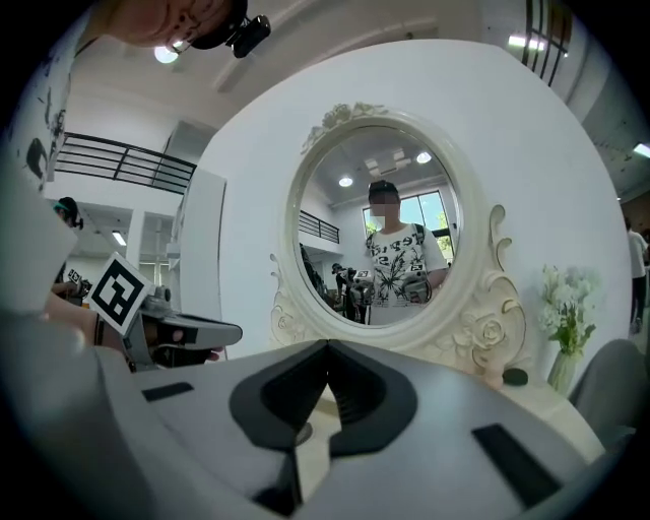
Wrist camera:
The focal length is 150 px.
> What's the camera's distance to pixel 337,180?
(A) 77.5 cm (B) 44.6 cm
(B)
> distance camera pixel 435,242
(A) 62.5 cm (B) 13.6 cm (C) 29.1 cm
(C)
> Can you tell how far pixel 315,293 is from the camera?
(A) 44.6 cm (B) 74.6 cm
(A)
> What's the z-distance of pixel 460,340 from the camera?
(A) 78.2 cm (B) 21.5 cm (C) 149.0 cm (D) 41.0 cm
(B)
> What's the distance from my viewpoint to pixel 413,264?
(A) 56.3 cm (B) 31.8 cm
(B)
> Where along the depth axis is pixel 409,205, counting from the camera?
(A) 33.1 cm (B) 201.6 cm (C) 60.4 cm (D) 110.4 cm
(A)
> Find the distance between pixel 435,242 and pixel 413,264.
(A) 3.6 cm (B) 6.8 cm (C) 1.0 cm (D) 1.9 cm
(B)
